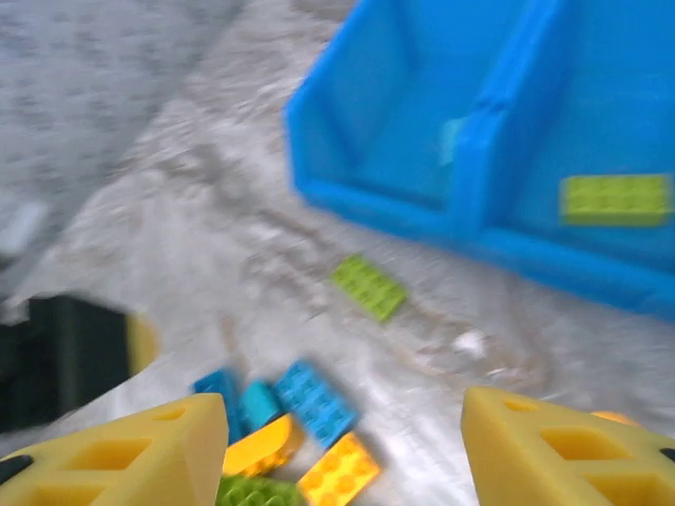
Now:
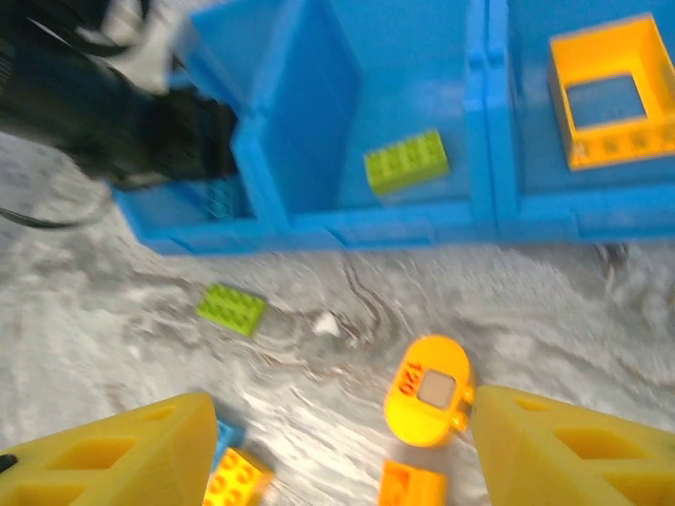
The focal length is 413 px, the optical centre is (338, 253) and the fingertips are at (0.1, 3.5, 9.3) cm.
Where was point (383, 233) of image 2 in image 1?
[574, 275]
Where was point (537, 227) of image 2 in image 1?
out of view
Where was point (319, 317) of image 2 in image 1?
[466, 331]
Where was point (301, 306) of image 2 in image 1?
[448, 311]
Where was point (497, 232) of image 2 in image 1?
out of view
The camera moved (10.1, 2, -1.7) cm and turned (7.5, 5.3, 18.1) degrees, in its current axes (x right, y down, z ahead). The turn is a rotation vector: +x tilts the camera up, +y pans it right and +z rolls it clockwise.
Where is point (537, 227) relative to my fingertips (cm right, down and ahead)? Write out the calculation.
In image 1: out of view, so can't triangulate
Estimated depth ≈ 23.8 cm
Right of the camera = (x − centre x) × depth ÷ focal length = (537 − 338) × 23.8 ÷ 413 = 11.5 cm
Down from the camera = (y − centre y) × depth ÷ focal length = (227 − 253) × 23.8 ÷ 413 = -1.5 cm
Offset = (right, down, depth) − fingertips = (11.5, -1.5, 23.8) − (0.1, 3.5, 9.3) = (11.4, -5.0, 14.5) cm
Between the fingers? no
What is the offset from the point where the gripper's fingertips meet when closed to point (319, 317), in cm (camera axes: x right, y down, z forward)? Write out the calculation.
In image 1: (466, 331)
Lens distortion: small
With the camera's turn undone = (466, 331) rotated by (-7.5, -5.3, -18.1) degrees = (455, 347)
Shift in x = 455 − 319 = 136 px
Pixels from centre = 455 − 338 = 117 px
Depth = (focal length × move right − pixels from centre × move ahead) ÷ shift = (413 × 10.1 − 117 × (-1.7)) ÷ 136 = (4171.3 − (-198.9)) ÷ 136 = 4370.2 ÷ 136 = 32.1 cm
Right of the camera = (x − centre x) × depth ÷ focal length = (319 − 338) × 32.1 ÷ 413 = -1.5 cm
Down from the camera = (y − centre y) × depth ÷ focal length = (317 − 253) × 32.1 ÷ 413 = 5.0 cm
Offset = (right, down, depth) − fingertips = (-1.5, 5.0, 32.1) − (0.1, 3.5, 9.3) = (-1.6, 1.5, 22.8) cm
Between the fingers? no
